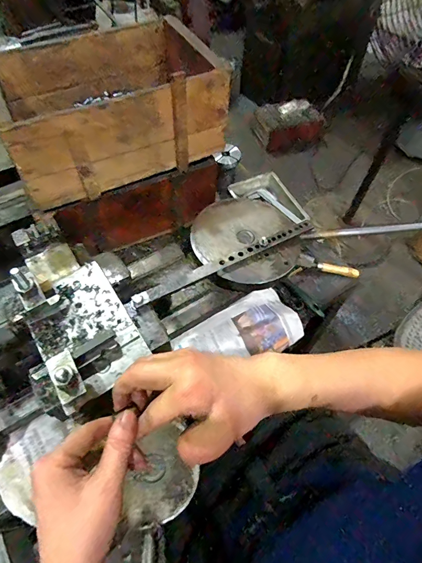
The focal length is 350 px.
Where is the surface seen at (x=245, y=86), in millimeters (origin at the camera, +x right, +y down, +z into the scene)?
(219, -1232, 2164)

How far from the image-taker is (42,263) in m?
0.540

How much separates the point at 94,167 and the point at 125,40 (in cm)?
28.7

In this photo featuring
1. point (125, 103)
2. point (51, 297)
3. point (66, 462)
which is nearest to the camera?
point (66, 462)

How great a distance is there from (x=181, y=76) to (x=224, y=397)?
45.8 cm

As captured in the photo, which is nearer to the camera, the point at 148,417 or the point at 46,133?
the point at 148,417

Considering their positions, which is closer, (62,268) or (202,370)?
(202,370)

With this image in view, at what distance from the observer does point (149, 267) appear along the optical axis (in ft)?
1.927

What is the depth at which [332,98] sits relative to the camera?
6.597 feet

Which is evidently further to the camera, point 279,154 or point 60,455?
point 279,154

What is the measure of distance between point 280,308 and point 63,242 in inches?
16.00

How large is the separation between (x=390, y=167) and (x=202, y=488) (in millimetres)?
1936

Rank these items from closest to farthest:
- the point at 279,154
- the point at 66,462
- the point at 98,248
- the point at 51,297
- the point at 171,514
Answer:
the point at 66,462
the point at 171,514
the point at 51,297
the point at 98,248
the point at 279,154

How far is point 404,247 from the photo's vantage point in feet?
5.608

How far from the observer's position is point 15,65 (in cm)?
59.5

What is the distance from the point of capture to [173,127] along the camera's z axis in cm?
57.2

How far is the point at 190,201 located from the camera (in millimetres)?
746

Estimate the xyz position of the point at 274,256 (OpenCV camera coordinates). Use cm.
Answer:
(10.6, -4.2, 58.7)

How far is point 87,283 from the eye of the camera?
1.567ft

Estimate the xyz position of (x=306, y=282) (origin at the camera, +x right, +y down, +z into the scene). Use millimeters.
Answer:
(196, 1, 720)

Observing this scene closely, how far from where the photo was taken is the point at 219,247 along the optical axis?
589 mm

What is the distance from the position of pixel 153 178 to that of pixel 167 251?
156mm

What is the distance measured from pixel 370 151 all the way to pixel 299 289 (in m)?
1.580
